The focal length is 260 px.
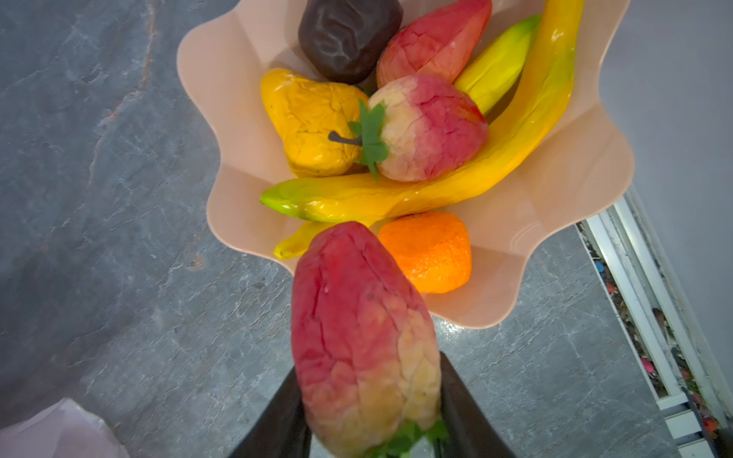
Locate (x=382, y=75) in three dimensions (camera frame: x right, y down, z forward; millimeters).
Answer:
(7, -84, 158)

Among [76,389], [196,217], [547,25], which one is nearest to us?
[547,25]

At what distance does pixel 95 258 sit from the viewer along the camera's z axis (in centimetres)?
26.7

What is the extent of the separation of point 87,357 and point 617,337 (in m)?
0.528

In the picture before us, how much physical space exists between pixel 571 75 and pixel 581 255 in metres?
0.133

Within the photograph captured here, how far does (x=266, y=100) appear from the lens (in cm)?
16.5

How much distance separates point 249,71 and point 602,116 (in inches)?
8.49

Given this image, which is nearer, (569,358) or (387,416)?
(387,416)

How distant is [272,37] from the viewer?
173 millimetres

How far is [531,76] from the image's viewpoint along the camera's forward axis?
143 mm

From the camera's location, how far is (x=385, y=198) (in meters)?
0.152

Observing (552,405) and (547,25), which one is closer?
(547,25)

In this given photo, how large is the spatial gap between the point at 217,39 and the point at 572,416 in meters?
0.384

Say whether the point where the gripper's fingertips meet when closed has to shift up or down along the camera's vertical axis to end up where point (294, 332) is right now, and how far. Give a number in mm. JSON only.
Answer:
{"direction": "up", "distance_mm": 18}

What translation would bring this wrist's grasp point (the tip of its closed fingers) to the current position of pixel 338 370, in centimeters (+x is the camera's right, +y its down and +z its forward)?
(-0.8, -1.2, -2.4)

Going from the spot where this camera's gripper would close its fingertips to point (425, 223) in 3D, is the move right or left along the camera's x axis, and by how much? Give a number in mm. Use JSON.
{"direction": "right", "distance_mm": 33}

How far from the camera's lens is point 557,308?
212 mm

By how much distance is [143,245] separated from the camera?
257 millimetres

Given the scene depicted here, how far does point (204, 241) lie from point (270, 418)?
230 millimetres

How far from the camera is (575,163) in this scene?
0.485ft

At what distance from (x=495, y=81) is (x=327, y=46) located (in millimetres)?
100

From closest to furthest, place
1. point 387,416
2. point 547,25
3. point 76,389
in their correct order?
point 387,416
point 547,25
point 76,389

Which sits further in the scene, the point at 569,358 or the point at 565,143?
the point at 569,358

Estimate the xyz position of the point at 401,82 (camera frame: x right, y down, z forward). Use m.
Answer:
(0.015, -0.063, 0.125)

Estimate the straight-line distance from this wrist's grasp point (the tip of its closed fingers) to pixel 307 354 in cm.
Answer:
3.0

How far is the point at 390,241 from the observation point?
0.151 metres

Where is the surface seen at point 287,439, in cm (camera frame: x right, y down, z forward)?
(-2.1, 5.1, 6.3)
